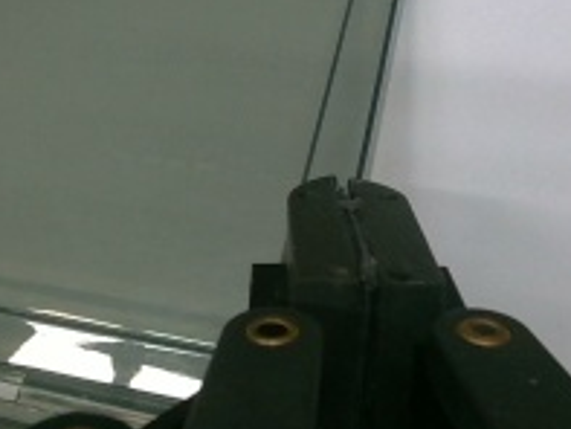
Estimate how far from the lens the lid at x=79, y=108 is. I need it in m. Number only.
0.166
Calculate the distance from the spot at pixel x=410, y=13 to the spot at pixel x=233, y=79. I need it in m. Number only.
0.049
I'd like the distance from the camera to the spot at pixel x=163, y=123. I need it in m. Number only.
0.160
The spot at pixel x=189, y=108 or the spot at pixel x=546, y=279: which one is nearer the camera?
spot at pixel x=546, y=279
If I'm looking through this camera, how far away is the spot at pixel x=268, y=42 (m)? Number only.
0.165
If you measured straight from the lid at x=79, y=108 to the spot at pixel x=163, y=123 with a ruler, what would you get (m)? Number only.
0.025
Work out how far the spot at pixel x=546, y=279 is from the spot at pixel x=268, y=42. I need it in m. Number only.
0.090
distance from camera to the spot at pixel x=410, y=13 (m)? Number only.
0.162
